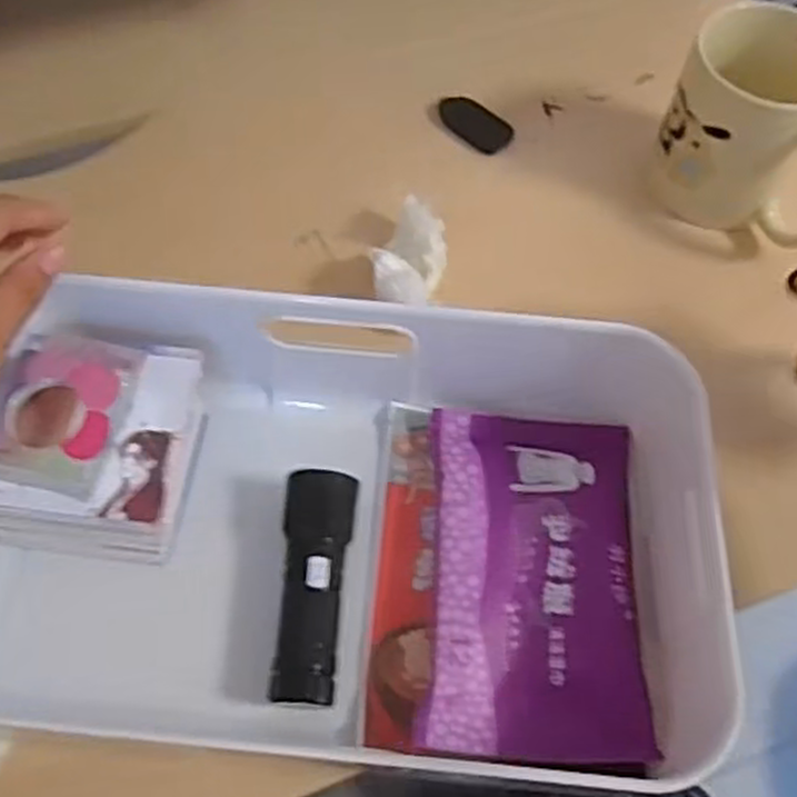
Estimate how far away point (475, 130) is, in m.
0.526
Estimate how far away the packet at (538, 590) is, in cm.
36.7
